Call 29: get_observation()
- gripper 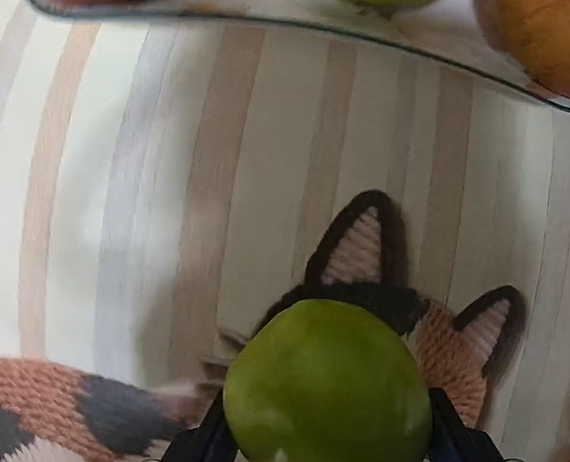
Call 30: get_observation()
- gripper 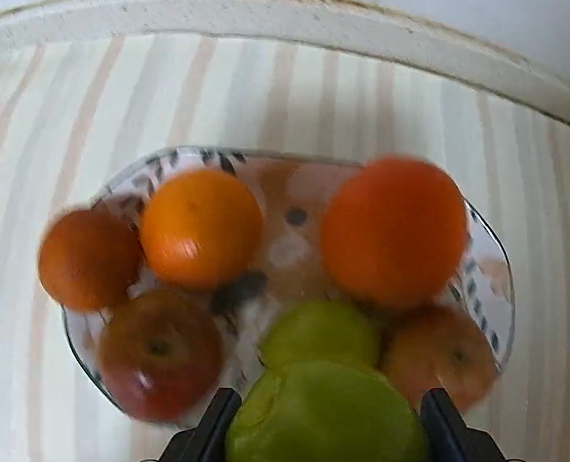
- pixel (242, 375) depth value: 8 inches.
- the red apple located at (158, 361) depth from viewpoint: 6 inches.
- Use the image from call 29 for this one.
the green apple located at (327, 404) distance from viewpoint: 3 inches.
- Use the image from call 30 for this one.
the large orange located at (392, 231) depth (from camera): 7 inches.
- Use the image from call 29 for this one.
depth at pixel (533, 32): 3 inches.
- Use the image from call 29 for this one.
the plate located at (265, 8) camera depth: 5 inches.
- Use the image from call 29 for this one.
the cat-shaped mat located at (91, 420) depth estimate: 5 inches.
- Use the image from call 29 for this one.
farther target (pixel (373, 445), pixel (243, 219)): Pixel (243, 219).
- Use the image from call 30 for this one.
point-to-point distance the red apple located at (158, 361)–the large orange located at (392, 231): 5 inches.
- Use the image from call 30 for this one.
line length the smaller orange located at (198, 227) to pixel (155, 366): 3 inches.
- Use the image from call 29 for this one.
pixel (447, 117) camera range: 5 inches.
